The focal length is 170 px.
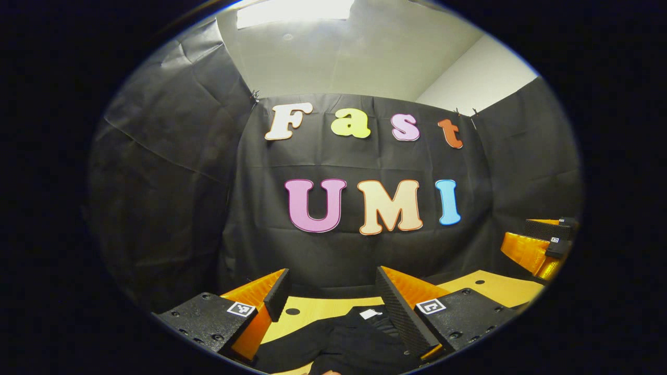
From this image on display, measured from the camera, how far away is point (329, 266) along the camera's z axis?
71.8 cm

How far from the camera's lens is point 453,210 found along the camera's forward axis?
2.372 feet

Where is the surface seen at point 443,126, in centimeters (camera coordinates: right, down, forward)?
(75.7, -49.1, 88.0)

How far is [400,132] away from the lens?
87.5 centimetres

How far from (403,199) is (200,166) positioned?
940 millimetres

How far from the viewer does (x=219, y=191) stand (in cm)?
66.6

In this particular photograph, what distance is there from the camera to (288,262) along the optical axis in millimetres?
731

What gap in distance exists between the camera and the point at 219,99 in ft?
1.713

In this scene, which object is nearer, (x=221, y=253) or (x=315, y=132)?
(x=221, y=253)

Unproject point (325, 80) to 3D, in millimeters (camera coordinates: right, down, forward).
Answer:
(-107, -1741, 1848)

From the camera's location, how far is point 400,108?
3.036ft

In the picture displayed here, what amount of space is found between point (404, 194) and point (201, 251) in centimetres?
98.6

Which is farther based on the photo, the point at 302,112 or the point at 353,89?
the point at 353,89

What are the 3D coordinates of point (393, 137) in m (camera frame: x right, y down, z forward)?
(0.343, -0.341, 0.865)

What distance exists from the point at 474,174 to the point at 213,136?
1.476 meters

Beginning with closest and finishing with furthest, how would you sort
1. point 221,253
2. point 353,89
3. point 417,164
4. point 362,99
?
1. point 221,253
2. point 417,164
3. point 362,99
4. point 353,89

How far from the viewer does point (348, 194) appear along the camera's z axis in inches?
30.95

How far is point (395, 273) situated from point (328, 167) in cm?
73.7

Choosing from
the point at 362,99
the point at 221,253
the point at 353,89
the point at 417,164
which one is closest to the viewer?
the point at 221,253

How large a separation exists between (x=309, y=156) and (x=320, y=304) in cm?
79.0

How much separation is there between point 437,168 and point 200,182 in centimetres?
117.8

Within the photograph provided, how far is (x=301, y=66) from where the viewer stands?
156.7 centimetres

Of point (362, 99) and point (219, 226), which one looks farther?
point (362, 99)
